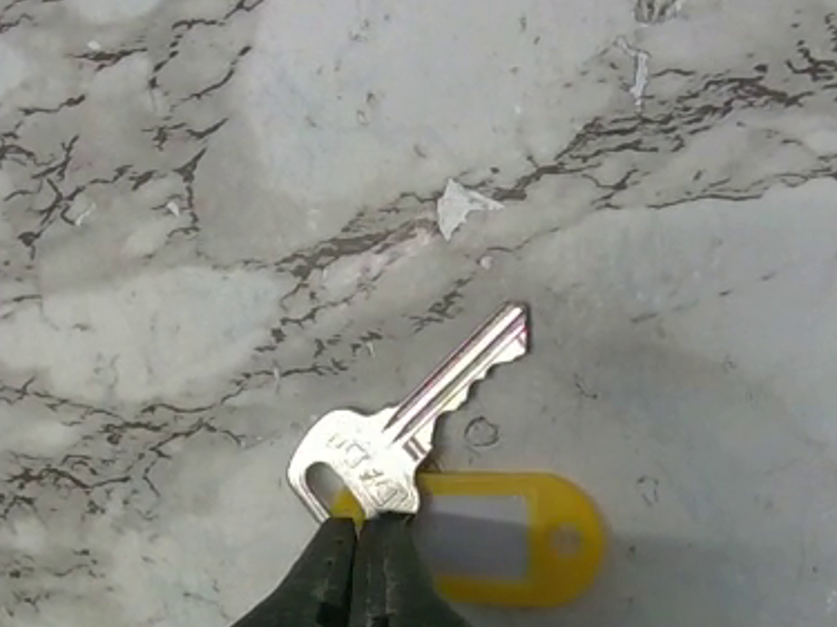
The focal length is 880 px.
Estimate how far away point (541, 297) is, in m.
0.14
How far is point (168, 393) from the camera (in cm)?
17.2
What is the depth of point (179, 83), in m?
0.16
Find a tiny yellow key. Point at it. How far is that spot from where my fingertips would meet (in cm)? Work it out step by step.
Where the fingertips would meet: at (361, 536), depth ≈ 14.9 cm
Tiny yellow key: at (503, 536), depth ≈ 14.9 cm
Forward = object depth - fingertip depth = 14.9 - 14.9 = 0.0 cm
Right of the fingertips ≈ 2.4 cm
Down from the fingertips ≈ 0.0 cm
Straight-line distance = sqrt(forward^2 + right^2 + down^2) = sqrt(0.0^2 + 2.4^2 + 0.0^2) = 2.4 cm
